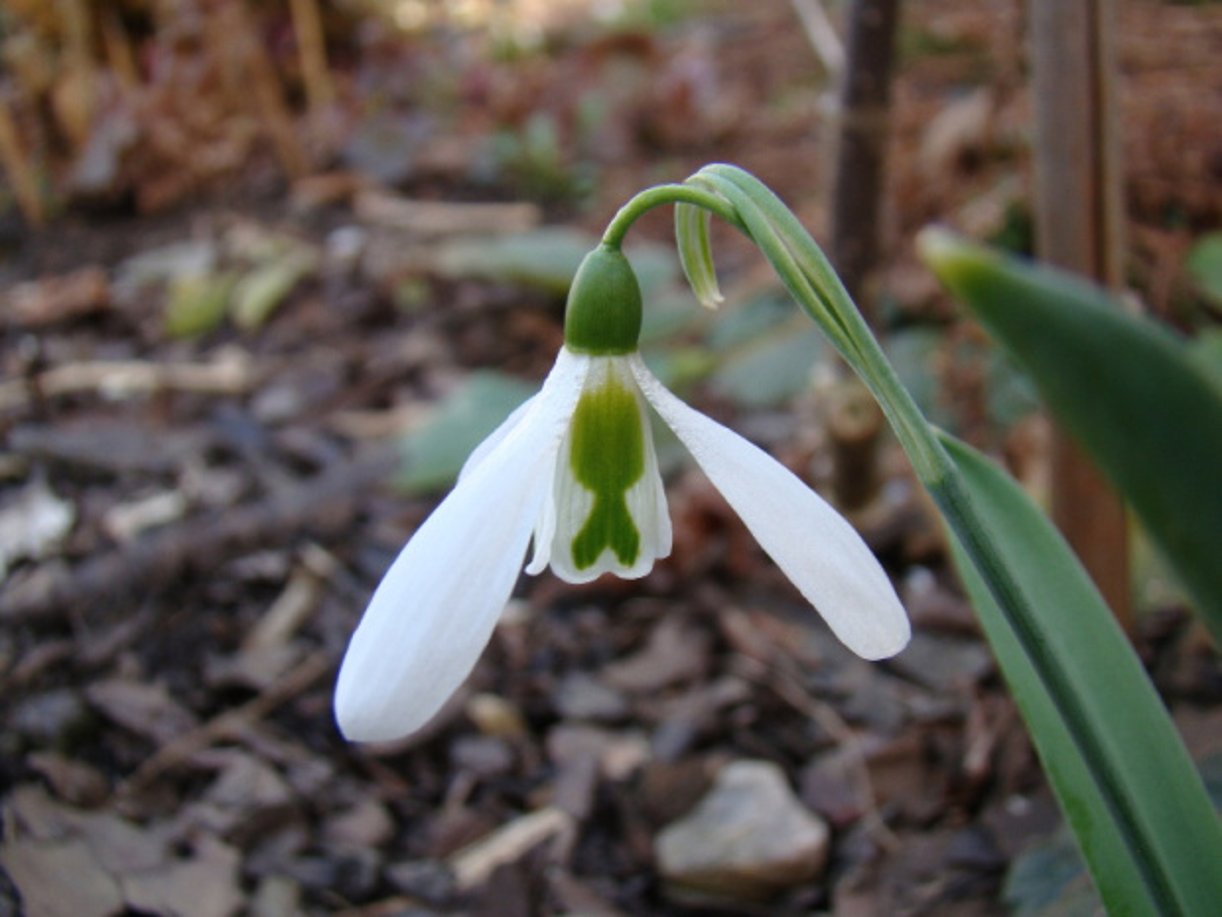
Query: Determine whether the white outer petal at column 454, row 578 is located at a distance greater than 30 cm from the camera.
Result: nope
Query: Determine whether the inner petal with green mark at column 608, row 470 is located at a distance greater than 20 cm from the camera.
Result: nope
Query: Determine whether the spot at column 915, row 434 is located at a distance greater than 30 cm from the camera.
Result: nope
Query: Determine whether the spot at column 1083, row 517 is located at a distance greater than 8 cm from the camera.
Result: yep
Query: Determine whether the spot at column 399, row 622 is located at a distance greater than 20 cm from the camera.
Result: nope
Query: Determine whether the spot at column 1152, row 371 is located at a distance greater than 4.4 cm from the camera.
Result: yep
